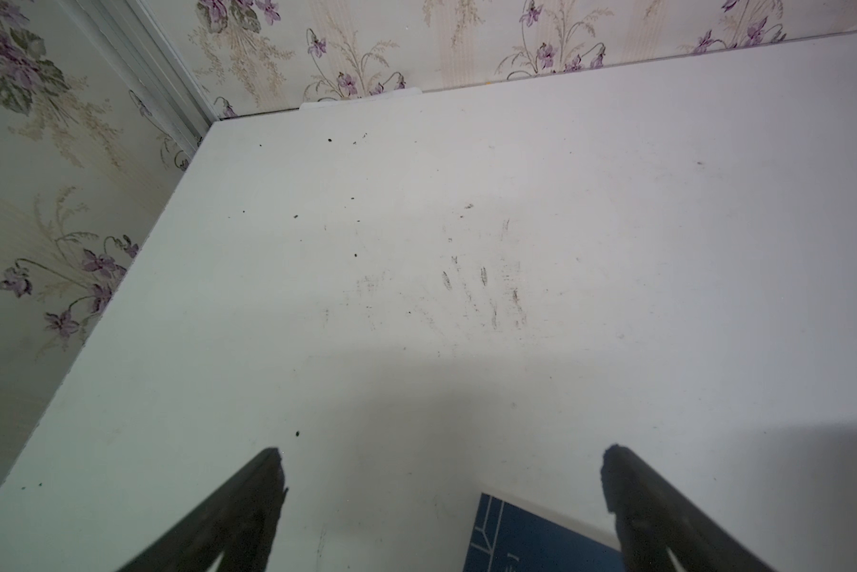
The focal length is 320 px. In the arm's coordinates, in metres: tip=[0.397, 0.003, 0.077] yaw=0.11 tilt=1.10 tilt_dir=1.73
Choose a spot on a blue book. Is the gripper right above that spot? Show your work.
Blue book: at (534, 540)
Where the gripper would land: (467, 488)
Error right in the image: about 0.028 m
Error up in the image: about -0.018 m
Image right, in the arm's axes = (cos(yaw), sin(yaw)) = (cos(0.11), sin(0.11)) = (0.994, 0.110)
Image up, in the arm's axes = (-sin(yaw), cos(yaw)) = (-0.110, 0.994)
Move = error right * image right + error up * image up = 0.028 * (0.994, 0.110) + (-0.018) * (-0.110, 0.994) = (0.030, -0.015) m
Goal = tip + move = (0.397, 0.003) + (0.030, -0.015) = (0.427, -0.012) m
Distance to move = sqrt(0.030^2 + (-0.015)^2) = 0.034 m
Lined up (within 0.02 m)? 0.034 >= 0.02, so no
